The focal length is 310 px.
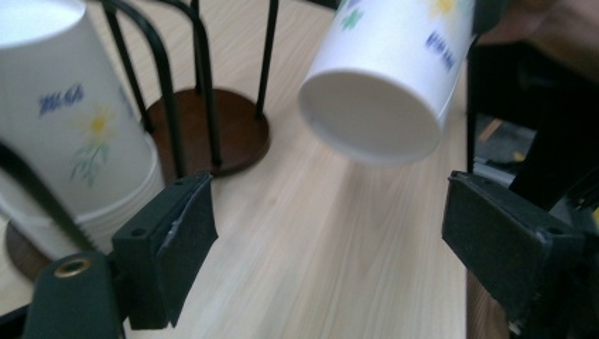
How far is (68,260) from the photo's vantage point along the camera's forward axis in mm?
64

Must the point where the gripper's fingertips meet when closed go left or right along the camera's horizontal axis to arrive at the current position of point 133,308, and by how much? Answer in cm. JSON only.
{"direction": "left", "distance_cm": 4.7}

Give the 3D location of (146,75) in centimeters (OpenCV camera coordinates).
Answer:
(-15.7, -9.6, 31.1)

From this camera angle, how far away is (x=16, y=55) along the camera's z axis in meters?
0.10

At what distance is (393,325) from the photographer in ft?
0.62

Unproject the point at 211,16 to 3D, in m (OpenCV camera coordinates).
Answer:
(-0.122, -0.211, 0.420)

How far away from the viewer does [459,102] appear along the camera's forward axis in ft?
1.24

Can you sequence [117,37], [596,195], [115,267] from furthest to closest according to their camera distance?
[596,195], [117,37], [115,267]

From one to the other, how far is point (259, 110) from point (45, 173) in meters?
0.17

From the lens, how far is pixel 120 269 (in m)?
0.07

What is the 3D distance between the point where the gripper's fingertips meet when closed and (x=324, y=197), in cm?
13.3

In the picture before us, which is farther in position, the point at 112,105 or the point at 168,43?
the point at 168,43

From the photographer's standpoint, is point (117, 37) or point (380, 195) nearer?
point (117, 37)

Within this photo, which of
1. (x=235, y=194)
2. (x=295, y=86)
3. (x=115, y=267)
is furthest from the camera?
(x=295, y=86)

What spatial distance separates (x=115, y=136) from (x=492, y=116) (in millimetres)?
1651

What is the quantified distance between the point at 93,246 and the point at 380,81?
0.14 metres

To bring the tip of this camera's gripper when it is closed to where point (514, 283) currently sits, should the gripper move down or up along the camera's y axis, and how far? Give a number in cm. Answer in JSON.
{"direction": "down", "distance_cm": 1.8}

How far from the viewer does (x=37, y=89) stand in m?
0.10

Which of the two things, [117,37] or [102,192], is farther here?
[117,37]

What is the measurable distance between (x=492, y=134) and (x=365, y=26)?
66.77 inches

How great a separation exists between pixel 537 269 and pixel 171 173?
0.710 feet

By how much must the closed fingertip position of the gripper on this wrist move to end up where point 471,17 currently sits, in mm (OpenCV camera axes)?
(58, -68, 7)

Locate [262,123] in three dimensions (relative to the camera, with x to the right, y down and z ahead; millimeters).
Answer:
(-34, -41, 275)

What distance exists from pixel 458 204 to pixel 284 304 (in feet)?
0.44

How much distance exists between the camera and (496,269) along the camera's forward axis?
0.246 feet

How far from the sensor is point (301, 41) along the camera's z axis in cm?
41.4

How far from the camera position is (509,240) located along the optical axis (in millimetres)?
70
